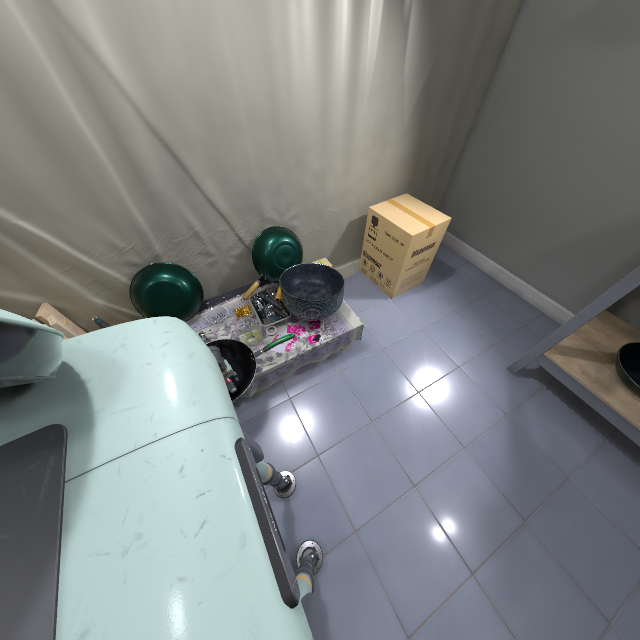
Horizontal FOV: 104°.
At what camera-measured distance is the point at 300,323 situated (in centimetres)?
130.5

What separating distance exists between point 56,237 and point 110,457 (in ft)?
3.966

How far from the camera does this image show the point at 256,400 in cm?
128.2

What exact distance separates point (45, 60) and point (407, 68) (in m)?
1.322

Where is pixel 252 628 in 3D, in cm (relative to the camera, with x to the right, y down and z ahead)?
(-4.0, 18.2, 14.6)

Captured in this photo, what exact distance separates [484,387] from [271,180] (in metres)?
1.525

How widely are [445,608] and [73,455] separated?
49.51 inches

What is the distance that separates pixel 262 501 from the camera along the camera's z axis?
194 millimetres

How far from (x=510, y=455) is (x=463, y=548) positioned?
1.478 feet

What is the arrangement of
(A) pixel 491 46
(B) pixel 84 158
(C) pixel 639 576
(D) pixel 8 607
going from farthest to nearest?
(A) pixel 491 46 → (C) pixel 639 576 → (B) pixel 84 158 → (D) pixel 8 607

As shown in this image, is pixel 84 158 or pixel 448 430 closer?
pixel 84 158

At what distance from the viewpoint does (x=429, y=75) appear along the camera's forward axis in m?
1.222

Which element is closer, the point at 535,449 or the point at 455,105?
the point at 535,449

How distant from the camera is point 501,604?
849 mm

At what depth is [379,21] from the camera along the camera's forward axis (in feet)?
3.196

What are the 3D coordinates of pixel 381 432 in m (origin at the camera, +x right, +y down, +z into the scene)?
(0.295, 0.540, 1.186)

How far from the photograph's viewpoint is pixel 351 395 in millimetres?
1298

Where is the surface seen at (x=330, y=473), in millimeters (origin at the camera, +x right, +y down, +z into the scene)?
(46, 673, 1084)

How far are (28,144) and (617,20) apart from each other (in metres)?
2.216

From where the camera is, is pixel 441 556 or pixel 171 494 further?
pixel 441 556

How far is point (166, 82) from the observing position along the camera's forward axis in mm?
807

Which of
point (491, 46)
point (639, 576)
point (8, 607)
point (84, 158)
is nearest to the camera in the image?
point (8, 607)

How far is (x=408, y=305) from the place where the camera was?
167.9cm
